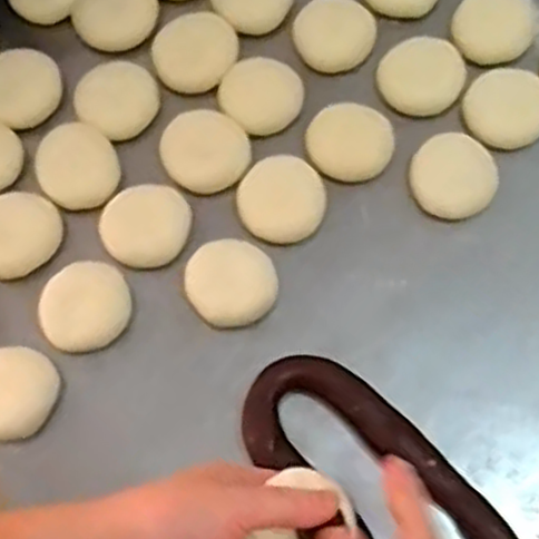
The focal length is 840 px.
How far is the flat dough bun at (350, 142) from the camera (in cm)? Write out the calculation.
Opposite edges: (305, 142), (395, 142)
True size ~ 6.9 cm
Size in the image = 395 - 305 = 90 px
Depth = focal length * true size / size in the image = 840 * 6.9 / 90 = 64.4 cm
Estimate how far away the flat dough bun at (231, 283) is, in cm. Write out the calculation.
Opposite edges: (183, 283), (279, 283)
True size ~ 6.9 cm
Size in the image = 279 - 183 = 96 px
Depth = focal length * true size / size in the image = 840 * 6.9 / 96 = 60.4 cm
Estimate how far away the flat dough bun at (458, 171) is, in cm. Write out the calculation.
Opposite edges: (408, 176), (498, 176)
True size ~ 6.7 cm
Size in the image = 498 - 408 = 90 px
Depth = focal length * true size / size in the image = 840 * 6.7 / 90 = 62.5 cm
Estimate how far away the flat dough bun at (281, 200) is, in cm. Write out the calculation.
Opposite edges: (235, 197), (326, 197)
True size ~ 6.8 cm
Size in the image = 326 - 235 = 91 px
Depth = focal length * true size / size in the image = 840 * 6.8 / 91 = 62.8 cm
